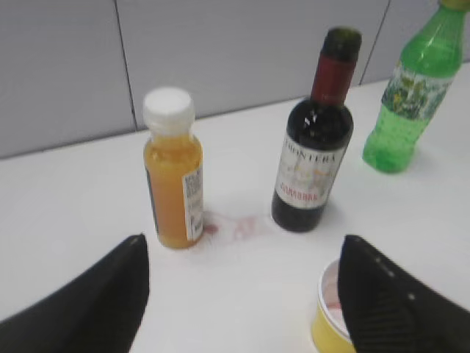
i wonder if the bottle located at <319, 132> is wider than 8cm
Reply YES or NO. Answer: NO
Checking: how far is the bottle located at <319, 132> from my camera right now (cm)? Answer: 30.9cm
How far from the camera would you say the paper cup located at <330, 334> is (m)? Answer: 0.269m
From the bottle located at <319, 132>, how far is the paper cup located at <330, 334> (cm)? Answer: 15.9cm
